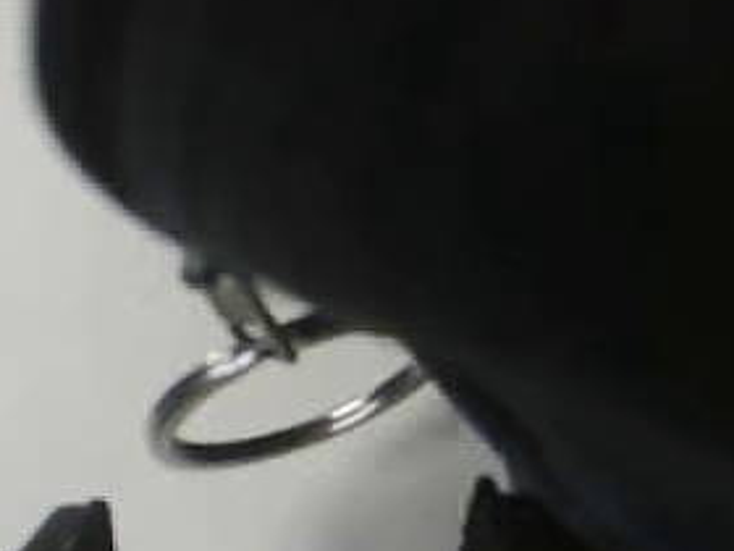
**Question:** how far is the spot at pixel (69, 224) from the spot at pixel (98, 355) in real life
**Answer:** about 0.9 inches

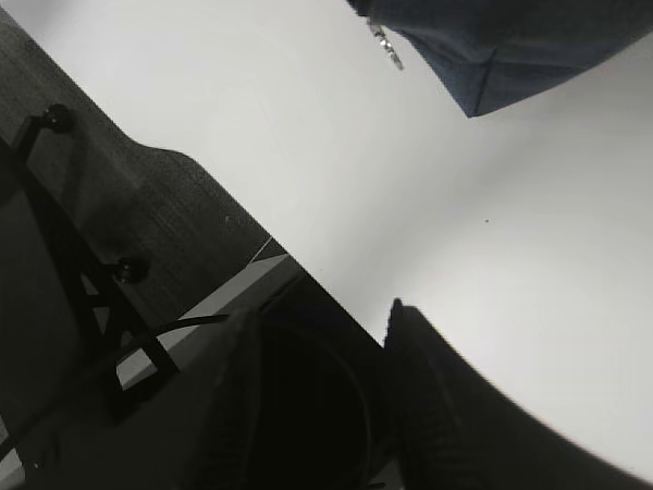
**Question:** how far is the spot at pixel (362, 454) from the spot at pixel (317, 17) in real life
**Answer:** about 15.4 inches

